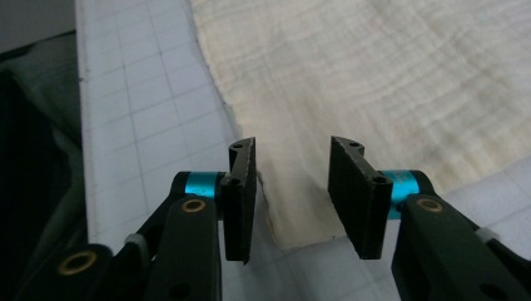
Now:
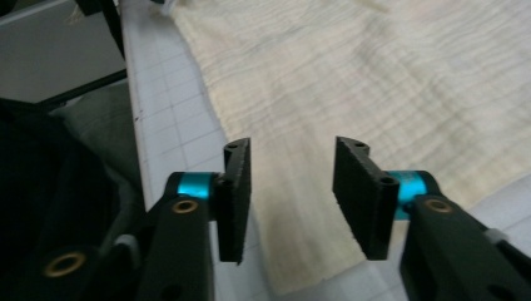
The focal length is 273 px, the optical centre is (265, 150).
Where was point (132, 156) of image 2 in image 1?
hidden
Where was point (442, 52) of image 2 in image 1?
[466, 4]
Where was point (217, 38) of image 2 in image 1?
out of view
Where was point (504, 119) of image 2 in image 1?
out of view
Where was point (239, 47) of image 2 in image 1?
out of view
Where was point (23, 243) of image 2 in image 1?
out of view
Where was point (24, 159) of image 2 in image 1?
out of view
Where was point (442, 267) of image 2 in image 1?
on the gripper
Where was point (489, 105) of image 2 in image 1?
[520, 66]
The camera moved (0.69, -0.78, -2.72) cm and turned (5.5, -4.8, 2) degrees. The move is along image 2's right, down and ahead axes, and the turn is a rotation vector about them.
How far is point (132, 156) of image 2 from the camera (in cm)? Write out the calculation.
Match in image 1: hidden, so can't triangulate
Estimated depth ≈ 30.1 cm
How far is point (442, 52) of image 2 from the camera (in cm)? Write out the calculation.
Match in image 1: (466, 4)
Lens distortion: small
Without the rotation = (466, 4) rotated by (-5.5, 4.8, -2) degrees = (488, 21)
Parallax in x = 488 - 442 = 46 px
Pixels from centre = 488 - 265 = 223 px
Depth = (focal length × move right - pixels from centre × move ahead) / parallax = (273 × 0.69 - 223 × (-2.72)) / 46 = (188.37 - (-606.56)) / 46 = 794.93 / 46 = 17.3 cm
